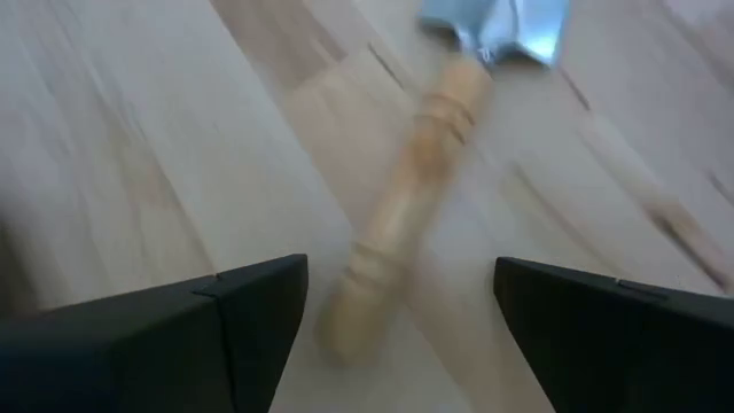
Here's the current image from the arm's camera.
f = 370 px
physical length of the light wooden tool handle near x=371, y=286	0.099 meters
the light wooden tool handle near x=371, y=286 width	0.015 meters
